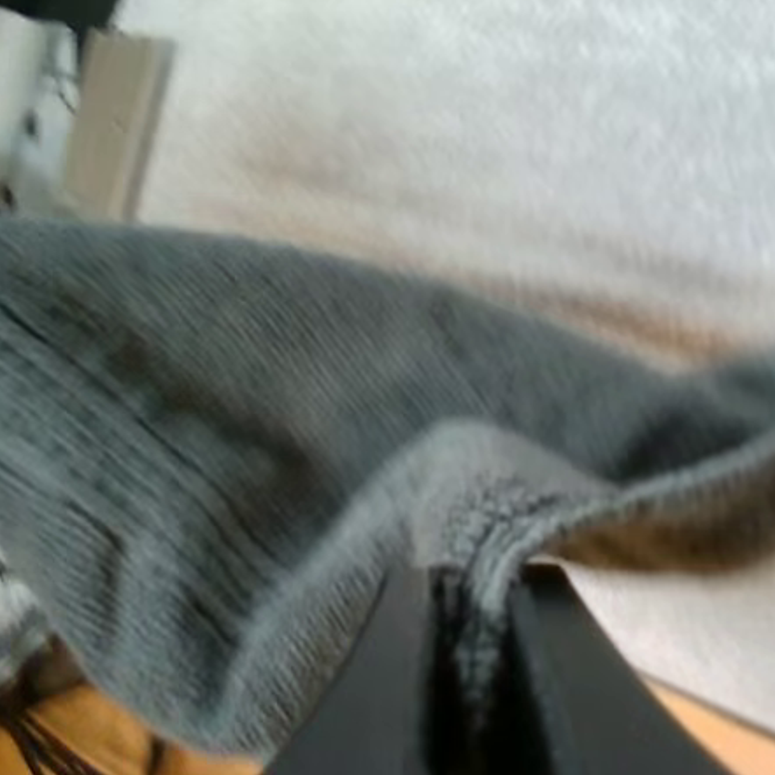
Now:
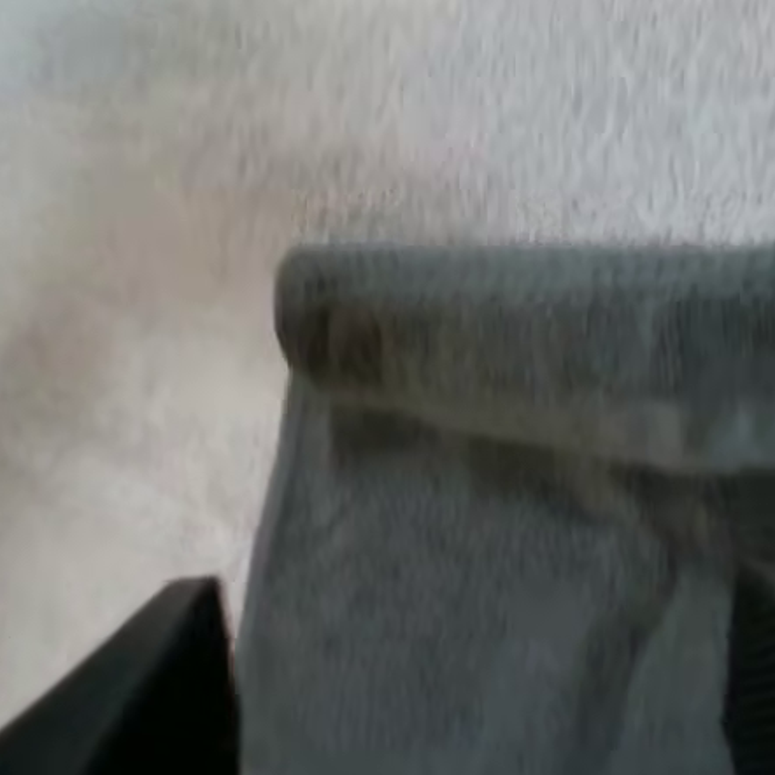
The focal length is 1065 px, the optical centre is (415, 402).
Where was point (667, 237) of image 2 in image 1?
out of view
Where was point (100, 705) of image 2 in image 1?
on the gripper
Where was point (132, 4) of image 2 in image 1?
out of view
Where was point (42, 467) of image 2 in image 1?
[251, 199]
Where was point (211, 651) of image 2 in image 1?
on the gripper
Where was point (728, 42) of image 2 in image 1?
out of view
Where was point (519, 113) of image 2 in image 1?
out of view
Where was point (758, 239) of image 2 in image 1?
out of view
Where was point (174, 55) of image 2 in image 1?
out of view
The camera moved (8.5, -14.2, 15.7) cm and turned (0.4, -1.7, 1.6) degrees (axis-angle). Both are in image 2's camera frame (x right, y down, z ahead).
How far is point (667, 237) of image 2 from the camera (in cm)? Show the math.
In image 1: out of view, so can't triangulate
Depth ≈ 29.4 cm
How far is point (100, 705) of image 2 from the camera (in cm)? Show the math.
In image 1: it moves with the camera, so can't triangulate
Depth ≈ 9.0 cm
